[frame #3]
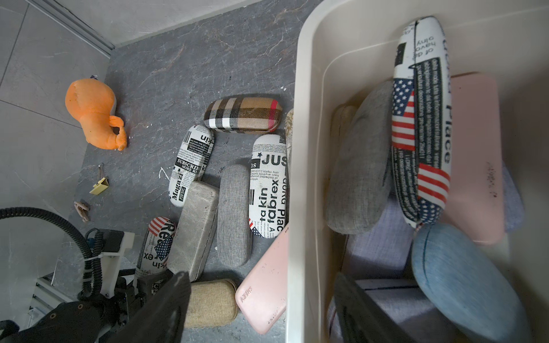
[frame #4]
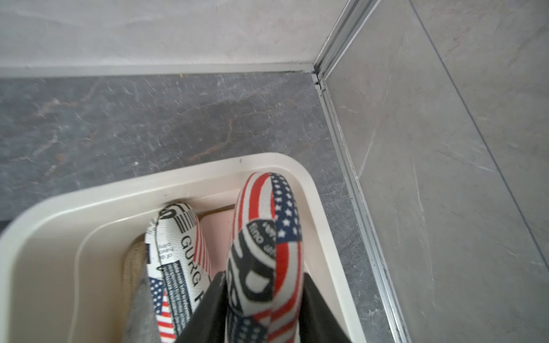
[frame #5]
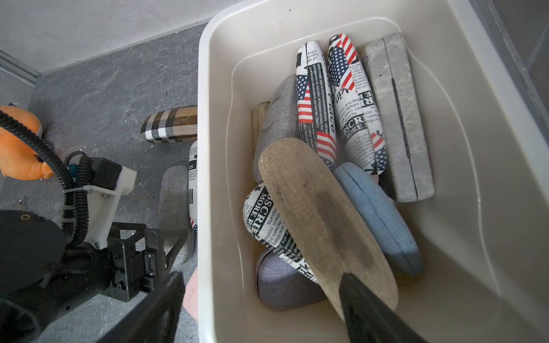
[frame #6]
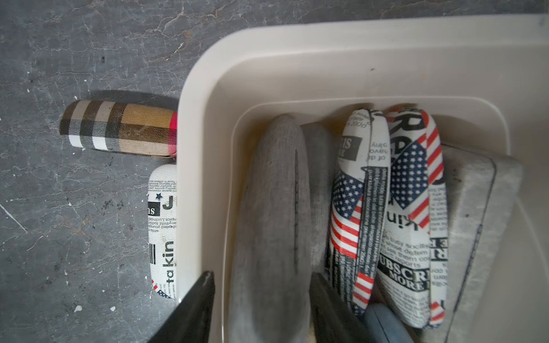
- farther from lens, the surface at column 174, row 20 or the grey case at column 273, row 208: surface at column 174, row 20
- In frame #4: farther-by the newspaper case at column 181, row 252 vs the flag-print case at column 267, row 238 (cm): 8.8
